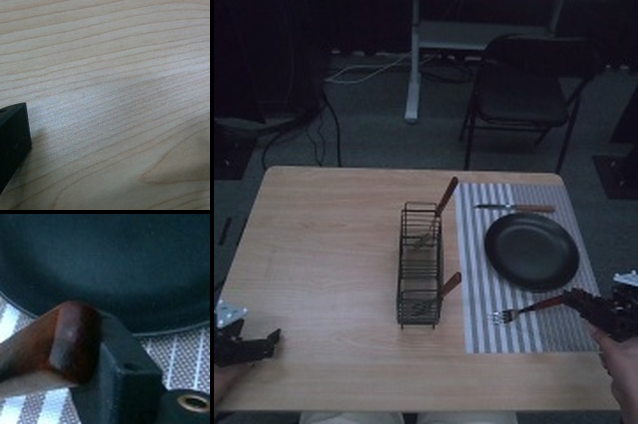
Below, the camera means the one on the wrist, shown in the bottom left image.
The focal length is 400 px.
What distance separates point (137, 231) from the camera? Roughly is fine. About 27 cm from the camera.
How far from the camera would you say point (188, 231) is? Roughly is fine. Roughly 27 cm from the viewpoint.
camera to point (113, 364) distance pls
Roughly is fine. 8 cm, roughly.
